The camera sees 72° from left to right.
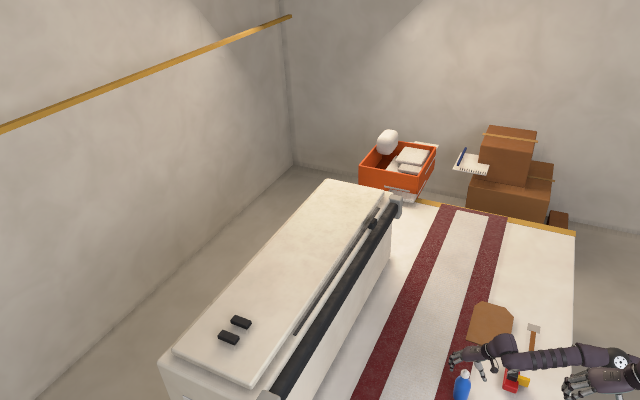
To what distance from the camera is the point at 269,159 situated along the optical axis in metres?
4.905

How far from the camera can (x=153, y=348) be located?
3.176 m

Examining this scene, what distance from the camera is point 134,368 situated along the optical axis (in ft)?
9.975

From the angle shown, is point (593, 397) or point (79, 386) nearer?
point (593, 397)

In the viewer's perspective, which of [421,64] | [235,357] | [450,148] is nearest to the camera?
[235,357]

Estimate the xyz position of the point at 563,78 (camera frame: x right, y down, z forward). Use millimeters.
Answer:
(2019, -1007, 3633)

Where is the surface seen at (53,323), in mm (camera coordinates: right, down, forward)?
(-1755, 813, 2884)

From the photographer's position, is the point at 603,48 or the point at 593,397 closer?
the point at 593,397

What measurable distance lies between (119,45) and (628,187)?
4.232 metres

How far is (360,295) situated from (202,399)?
997mm

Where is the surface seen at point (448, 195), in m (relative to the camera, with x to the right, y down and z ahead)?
(1.372, -0.048, 4.677)

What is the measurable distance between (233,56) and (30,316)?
101.67 inches

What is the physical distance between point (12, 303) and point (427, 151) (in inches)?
120.49

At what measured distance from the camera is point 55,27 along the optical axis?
2495 millimetres

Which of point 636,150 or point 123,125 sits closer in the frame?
point 123,125

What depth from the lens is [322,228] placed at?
2190 millimetres

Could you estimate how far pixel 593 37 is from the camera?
3398mm

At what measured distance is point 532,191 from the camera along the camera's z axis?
11.789ft

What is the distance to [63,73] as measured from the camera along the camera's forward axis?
2.593 metres

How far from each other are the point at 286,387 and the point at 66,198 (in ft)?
6.745

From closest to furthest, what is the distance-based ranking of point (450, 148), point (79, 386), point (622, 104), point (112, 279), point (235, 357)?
1. point (235, 357)
2. point (79, 386)
3. point (112, 279)
4. point (622, 104)
5. point (450, 148)

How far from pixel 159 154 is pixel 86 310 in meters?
1.245

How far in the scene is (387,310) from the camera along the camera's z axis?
2.396 metres
